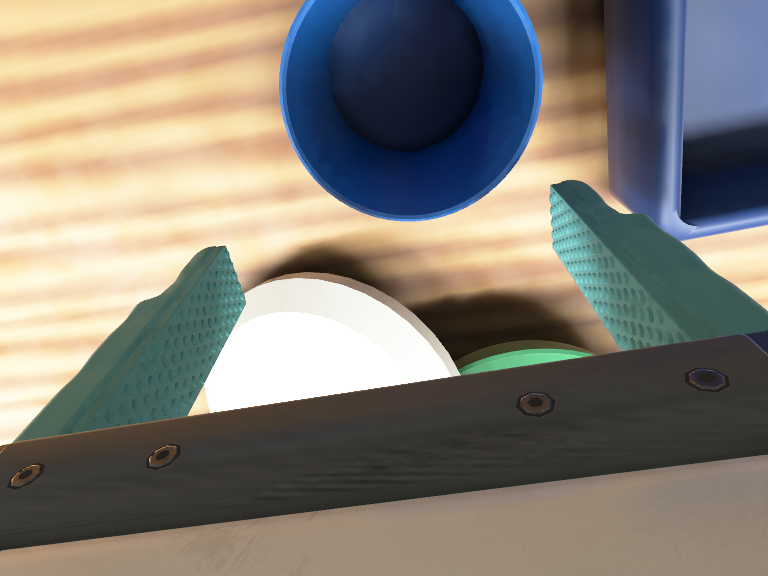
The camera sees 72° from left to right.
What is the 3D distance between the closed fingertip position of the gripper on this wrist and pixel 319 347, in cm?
5.6

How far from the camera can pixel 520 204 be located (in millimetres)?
226

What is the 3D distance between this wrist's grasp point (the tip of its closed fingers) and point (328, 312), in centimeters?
4.2

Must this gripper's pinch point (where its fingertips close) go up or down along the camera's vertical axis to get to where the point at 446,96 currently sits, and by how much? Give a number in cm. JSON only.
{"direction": "up", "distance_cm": 5.7}

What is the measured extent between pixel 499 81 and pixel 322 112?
2.31 inches

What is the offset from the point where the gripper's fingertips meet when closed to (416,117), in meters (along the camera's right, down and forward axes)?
(0.011, -0.050, 0.016)

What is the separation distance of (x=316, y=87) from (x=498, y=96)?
0.195ft

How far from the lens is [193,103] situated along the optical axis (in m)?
0.209

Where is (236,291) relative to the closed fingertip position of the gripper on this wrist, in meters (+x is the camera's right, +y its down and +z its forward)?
(-0.054, 0.015, 0.003)

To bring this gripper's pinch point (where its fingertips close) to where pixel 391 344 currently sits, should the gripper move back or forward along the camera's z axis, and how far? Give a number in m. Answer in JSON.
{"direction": "forward", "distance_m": 0.021}

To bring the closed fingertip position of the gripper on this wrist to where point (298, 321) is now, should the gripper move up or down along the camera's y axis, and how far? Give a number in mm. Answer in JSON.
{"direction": "down", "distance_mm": 28}

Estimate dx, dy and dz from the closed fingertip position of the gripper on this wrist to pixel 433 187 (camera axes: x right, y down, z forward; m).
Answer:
(0.014, -0.018, -0.016)

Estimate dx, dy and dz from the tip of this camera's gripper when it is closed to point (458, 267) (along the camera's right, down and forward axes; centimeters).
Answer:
(3.2, 0.5, 5.4)

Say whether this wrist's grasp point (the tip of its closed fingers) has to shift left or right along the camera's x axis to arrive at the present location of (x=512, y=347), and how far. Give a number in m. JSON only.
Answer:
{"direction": "right", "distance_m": 0.052}

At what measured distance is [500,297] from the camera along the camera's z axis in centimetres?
24.6

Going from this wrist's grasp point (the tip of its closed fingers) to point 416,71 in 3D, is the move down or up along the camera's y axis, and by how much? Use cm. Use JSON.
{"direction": "up", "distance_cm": 6.5}

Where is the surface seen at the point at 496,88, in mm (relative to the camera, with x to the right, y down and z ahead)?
(37, -66, 175)

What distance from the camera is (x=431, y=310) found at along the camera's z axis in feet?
0.820

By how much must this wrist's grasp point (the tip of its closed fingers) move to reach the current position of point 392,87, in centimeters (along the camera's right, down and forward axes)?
(0.1, -6.0, 1.2)

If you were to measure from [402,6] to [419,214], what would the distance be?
3.25 inches
